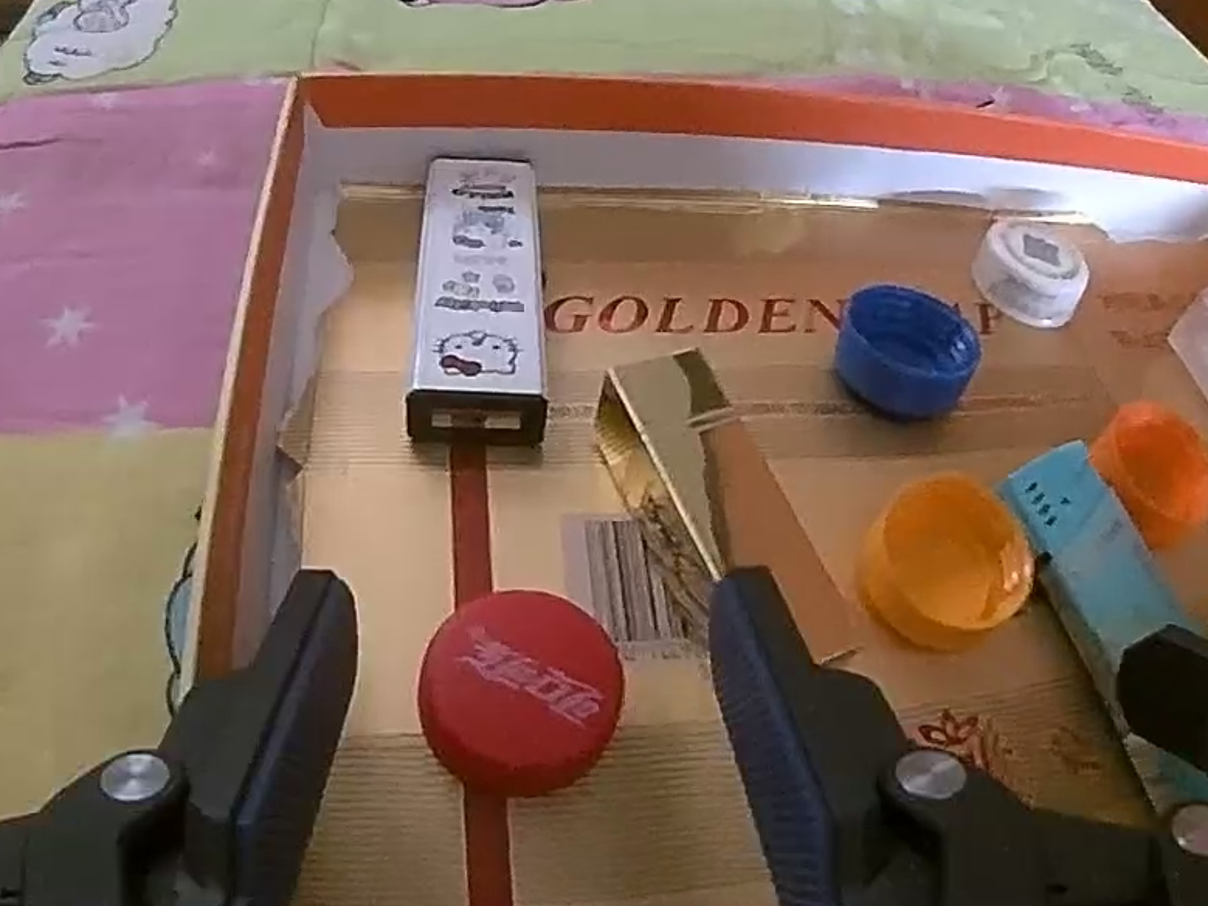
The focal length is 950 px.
measured depth of the red cap at column 518, row 680 - 0.129 m
the red cap at column 518, row 680 grip opening - 0.029 m
the white cap at column 1027, row 273 depth value - 0.208 m
3D distance between the red cap at column 518, row 680 and the white cap at column 1027, row 273 - 0.158 m
